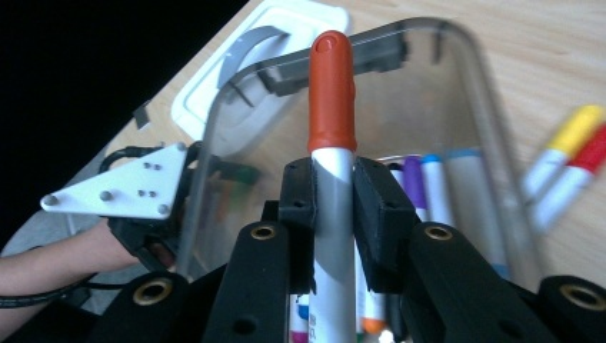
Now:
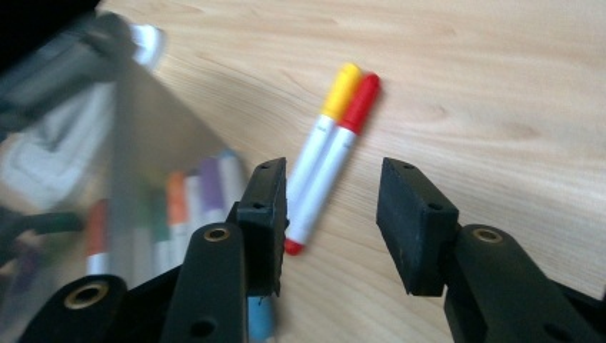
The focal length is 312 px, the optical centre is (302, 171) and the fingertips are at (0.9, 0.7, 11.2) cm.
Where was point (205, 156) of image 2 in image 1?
[408, 153]
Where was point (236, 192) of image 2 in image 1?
[442, 194]
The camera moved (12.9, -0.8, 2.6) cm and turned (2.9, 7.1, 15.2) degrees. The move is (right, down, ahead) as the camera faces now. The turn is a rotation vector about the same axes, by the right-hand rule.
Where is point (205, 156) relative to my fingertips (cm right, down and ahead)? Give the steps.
Same point in image 1: (408, 153)
Lens distortion: small
With the camera's turn undone = (408, 153) rotated by (-2.9, -7.1, -15.2) degrees = (361, 148)
Parallax in x = 361 - 205 = 156 px
Pixels from centre = 361 - 302 = 59 px
Depth = (focal length * move right - pixels from centre * move ahead) / parallax = (312 * 12.9 - 59 * 2.6) / 156 = (4024.8 - 153.4) / 156 = 3871.4 / 156 = 24.8 cm
Right of the camera = (x - centre x) * depth / focal length = (205 - 302) * 24.8 / 312 = -7.7 cm
Down from the camera = (y - centre y) * depth / focal length = (156 - 171) * 24.8 / 312 = -1.2 cm
From the fingertips = (right, down, depth) - fingertips = (-7.7, -1.2, 24.8) - (0.9, 0.7, 11.2) = (-8.6, -1.9, 13.6) cm
If I closed now, would that point be between the fingertips? no
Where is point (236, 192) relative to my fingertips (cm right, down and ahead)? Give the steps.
Same point in image 1: (442, 194)
Lens distortion: small
With the camera's turn undone = (442, 194) rotated by (-2.9, -7.1, -15.2) degrees = (401, 177)
Parallax in x = 401 - 236 = 165 px
Pixels from centre = 401 - 302 = 99 px
Depth = (focal length * move right - pixels from centre * move ahead) / parallax = (312 * 12.9 - 99 * 2.6) / 165 = (4024.8 - 257.4) / 165 = 3767.4 / 165 = 22.8 cm
Right of the camera = (x - centre x) * depth / focal length = (236 - 302) * 22.8 / 312 = -4.8 cm
Down from the camera = (y - centre y) * depth / focal length = (192 - 171) * 22.8 / 312 = 1.5 cm
From the fingertips = (right, down, depth) - fingertips = (-4.8, 1.5, 22.8) - (0.9, 0.7, 11.2) = (-5.7, 0.8, 11.6) cm
If I closed now, would that point be between the fingertips? no
